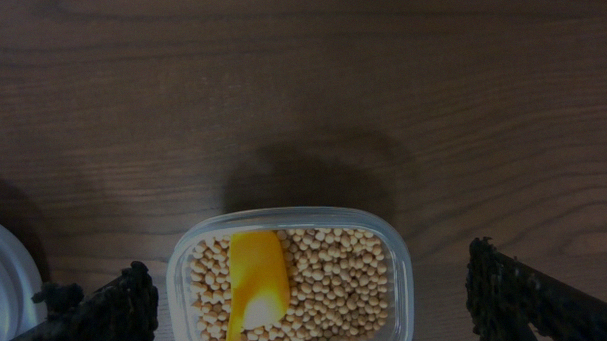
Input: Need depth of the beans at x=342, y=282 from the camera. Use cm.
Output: 22.4
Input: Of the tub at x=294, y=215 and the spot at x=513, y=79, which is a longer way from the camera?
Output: spot at x=513, y=79
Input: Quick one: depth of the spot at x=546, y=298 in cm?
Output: 6.4
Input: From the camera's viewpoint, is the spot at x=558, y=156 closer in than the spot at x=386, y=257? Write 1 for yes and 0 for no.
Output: 0
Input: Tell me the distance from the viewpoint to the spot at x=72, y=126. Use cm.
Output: 26.5
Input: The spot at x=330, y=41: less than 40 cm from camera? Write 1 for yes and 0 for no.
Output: 1
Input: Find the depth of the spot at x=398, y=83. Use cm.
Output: 25.4
